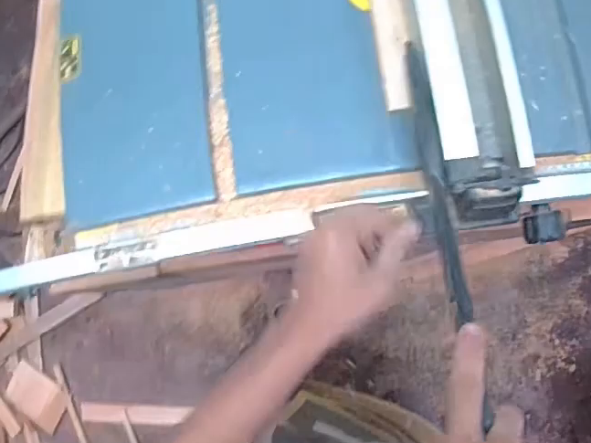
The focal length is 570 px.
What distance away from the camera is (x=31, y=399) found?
4.397 feet

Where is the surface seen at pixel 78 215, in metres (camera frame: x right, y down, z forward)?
(-0.211, -0.011, 0.520)

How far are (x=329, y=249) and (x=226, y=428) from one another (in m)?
0.15

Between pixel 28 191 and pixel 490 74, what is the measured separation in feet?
2.23

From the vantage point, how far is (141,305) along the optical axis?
1.38m

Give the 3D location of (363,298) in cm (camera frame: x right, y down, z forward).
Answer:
(5.1, 5.8, 41.7)

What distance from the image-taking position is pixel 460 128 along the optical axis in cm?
42.7

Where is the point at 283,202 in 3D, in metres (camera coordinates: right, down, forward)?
(-0.012, -0.017, 0.523)

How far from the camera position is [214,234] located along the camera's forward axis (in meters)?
0.53

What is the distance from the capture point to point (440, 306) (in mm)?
1333

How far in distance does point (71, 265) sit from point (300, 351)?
266mm

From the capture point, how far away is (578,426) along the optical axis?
4.209 ft

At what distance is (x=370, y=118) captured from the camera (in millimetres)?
511

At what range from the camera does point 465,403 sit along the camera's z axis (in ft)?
0.94

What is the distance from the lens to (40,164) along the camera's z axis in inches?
32.02

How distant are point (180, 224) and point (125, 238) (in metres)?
0.06
